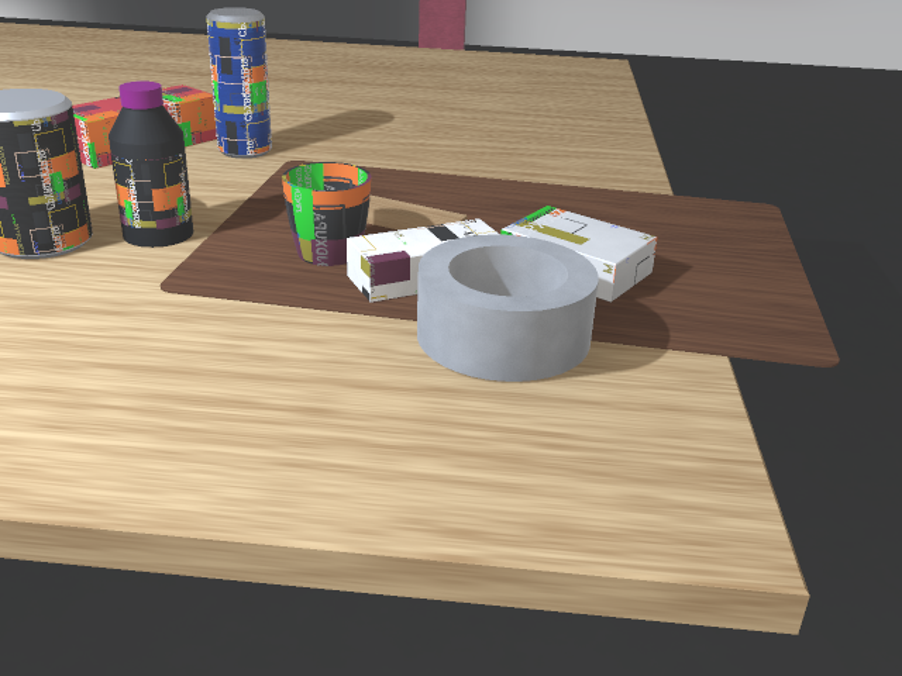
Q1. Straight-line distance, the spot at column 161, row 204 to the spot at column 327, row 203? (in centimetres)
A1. 13.7

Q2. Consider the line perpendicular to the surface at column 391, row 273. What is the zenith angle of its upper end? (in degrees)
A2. 90

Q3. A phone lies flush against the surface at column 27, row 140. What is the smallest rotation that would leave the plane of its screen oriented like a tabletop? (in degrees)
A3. 90

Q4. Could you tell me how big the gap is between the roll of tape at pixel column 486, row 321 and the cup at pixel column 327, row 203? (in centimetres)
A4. 8.9

